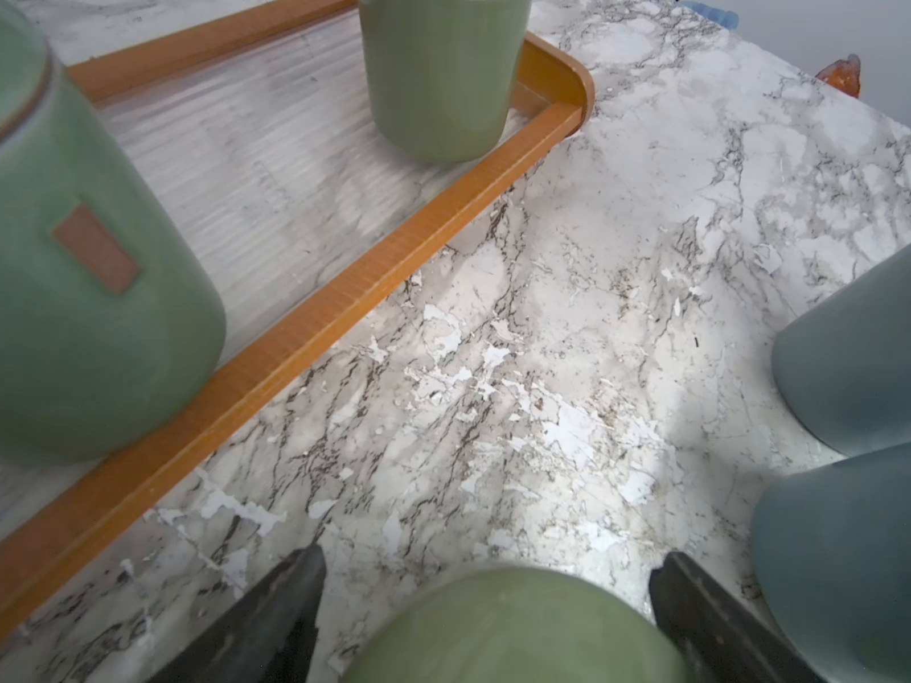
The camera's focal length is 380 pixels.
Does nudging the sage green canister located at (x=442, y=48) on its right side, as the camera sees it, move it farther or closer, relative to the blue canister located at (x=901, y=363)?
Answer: Farther
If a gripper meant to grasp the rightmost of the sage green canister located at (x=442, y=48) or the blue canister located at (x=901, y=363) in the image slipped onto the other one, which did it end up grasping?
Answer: The sage green canister
